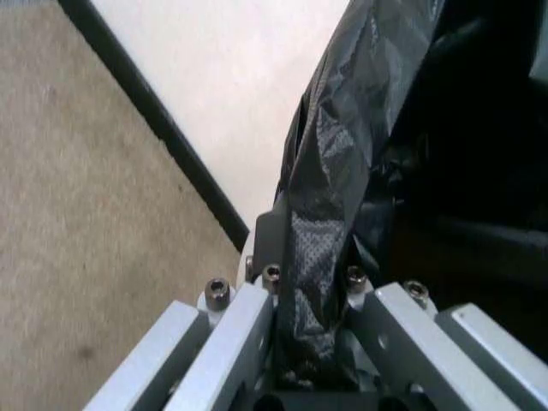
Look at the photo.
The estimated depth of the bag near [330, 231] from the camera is nine centimetres.
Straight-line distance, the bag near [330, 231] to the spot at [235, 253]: fifty-six centimetres.
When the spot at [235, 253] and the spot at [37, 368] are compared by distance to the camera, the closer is the spot at [37, 368].
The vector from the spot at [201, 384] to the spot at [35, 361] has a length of forty centimetres.
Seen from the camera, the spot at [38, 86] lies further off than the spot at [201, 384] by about thirty-seven centimetres.
